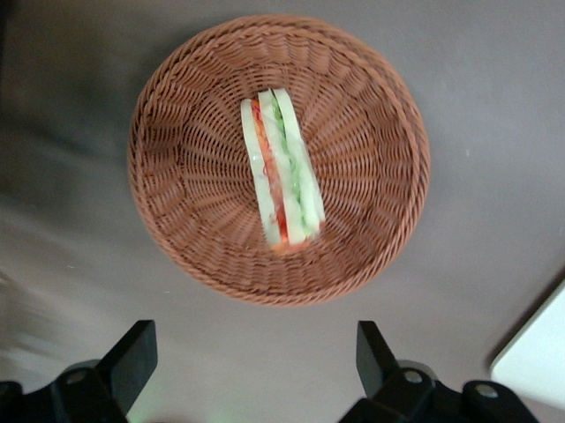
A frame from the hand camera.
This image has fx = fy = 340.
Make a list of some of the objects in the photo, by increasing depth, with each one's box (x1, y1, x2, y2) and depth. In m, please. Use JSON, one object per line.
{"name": "wrapped sandwich", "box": [241, 89, 325, 254], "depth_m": 0.277}
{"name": "brown wicker basket", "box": [129, 15, 429, 306], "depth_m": 0.347}
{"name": "white rectangular object", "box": [491, 281, 565, 409], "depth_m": 0.464}

